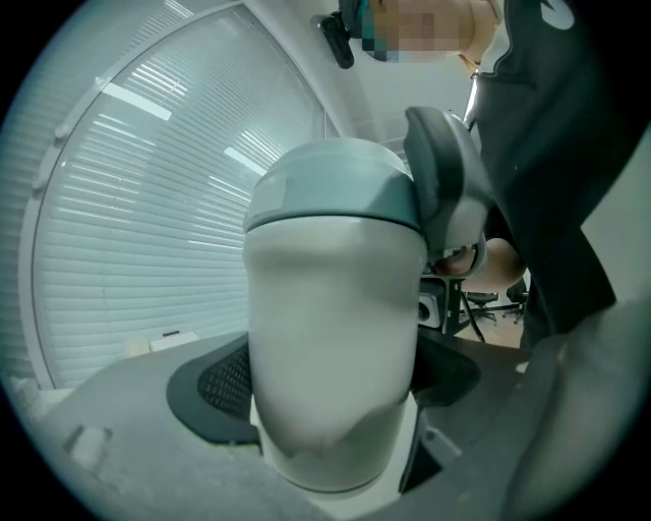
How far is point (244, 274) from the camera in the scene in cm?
45.6

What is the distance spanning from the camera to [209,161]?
33.3 centimetres

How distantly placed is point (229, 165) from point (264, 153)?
0.196 metres

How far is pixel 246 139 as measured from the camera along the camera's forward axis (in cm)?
44.2

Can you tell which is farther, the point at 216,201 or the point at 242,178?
the point at 242,178

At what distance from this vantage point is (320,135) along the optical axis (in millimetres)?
983

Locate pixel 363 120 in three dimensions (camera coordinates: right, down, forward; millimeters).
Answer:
(601, -2246, 1933)

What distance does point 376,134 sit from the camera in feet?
7.133

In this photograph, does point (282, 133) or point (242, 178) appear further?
point (282, 133)

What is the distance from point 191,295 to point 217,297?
0.073m

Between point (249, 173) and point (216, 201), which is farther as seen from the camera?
point (249, 173)

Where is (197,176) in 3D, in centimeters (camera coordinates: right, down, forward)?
(-34.6, -22.4, 31.1)

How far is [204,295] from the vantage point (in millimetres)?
336

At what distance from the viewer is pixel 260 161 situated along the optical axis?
0.511m

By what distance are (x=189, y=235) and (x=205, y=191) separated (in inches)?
5.16

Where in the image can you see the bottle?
(327, 335)

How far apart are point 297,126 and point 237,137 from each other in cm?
49.7

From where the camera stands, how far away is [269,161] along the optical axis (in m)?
0.549
